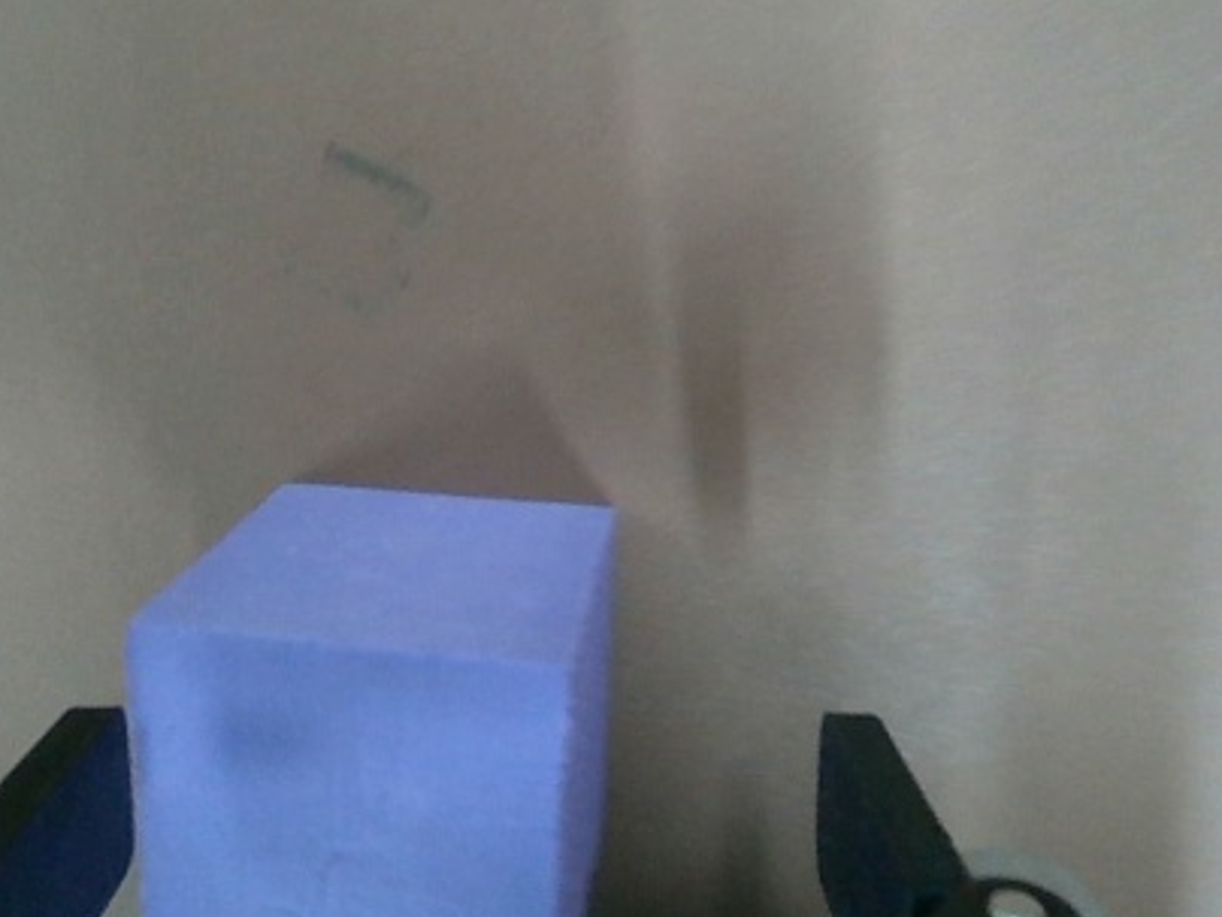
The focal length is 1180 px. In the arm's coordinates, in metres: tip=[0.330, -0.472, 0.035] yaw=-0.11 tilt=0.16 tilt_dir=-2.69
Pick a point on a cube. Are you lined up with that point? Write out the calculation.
Cube: at (367, 688)
Going straight down, the gripper lands at: (474, 780)
Error right in the image ≈ -0.009 m
Error up in the image ≈ 0.021 m
Image right, in the arm's axes = (cos(yaw), sin(yaw)) = (cos(-0.11), sin(-0.11)) = (0.994, -0.110)
Image up, in the arm's axes = (-sin(yaw), cos(yaw)) = (0.110, 0.994)
Move = error right × image right + error up × image up = -0.009 × (0.994, -0.110) + 0.021 × (0.110, 0.994) = (-0.007, 0.022) m
Goal = tip + move = (0.330, -0.472) + (-0.007, 0.022) = (0.323, -0.450) m
Distance to move = √((-0.007)² + 0.022²) = 0.023 m
Lined up (within 0.02 m)? 0.023 ≥ 0.02, so no
